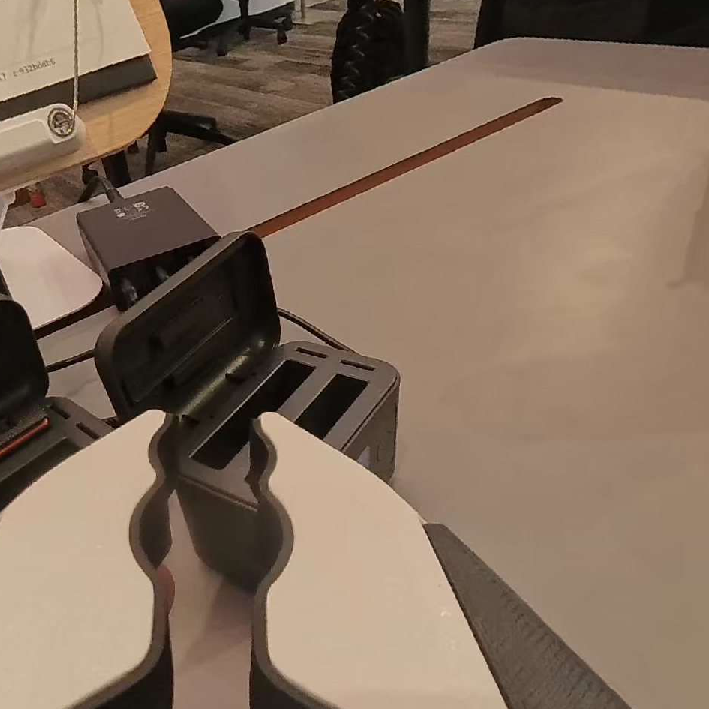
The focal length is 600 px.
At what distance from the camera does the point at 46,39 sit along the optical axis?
10.77 inches

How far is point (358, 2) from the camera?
231.8 centimetres

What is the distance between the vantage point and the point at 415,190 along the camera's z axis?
0.455 m

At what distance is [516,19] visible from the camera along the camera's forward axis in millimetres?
1103

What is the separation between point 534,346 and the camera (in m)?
0.302

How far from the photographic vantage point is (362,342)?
0.309m

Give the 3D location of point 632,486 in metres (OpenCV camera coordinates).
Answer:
(0.092, 0.049, 0.232)

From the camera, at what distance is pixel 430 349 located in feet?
0.992

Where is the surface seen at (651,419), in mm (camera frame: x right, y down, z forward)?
(108, 29, 261)

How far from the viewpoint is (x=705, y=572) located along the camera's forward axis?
7.99 inches

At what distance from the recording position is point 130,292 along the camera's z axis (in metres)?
0.322
